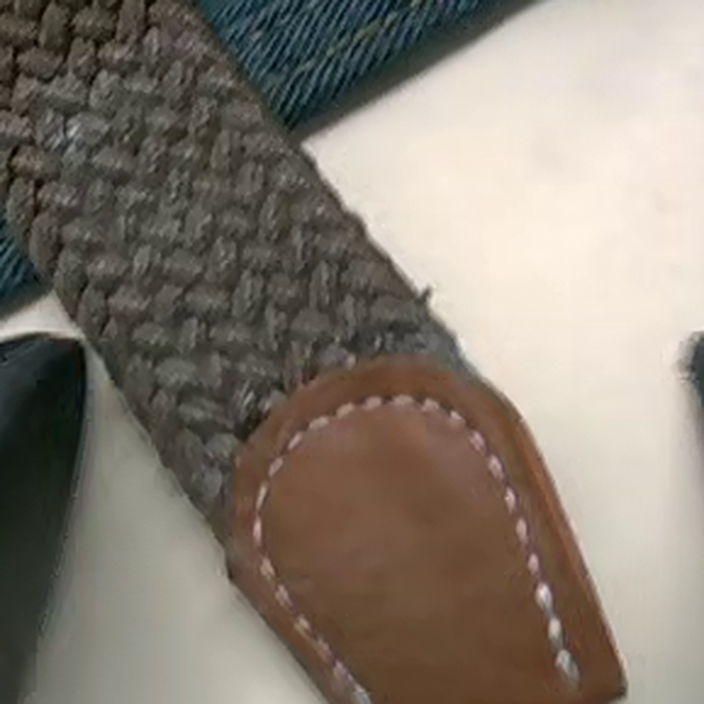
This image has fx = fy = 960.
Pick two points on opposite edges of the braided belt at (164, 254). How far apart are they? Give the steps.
True size ≈ 2.8 cm
Edge pixels: (73, 314), (307, 160)
Apparent size = sqrt((307 - 73)^2 + (314 - 160)^2) = 280 px
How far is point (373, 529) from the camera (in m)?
0.085
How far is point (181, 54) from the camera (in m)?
0.101
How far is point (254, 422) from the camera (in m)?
0.091
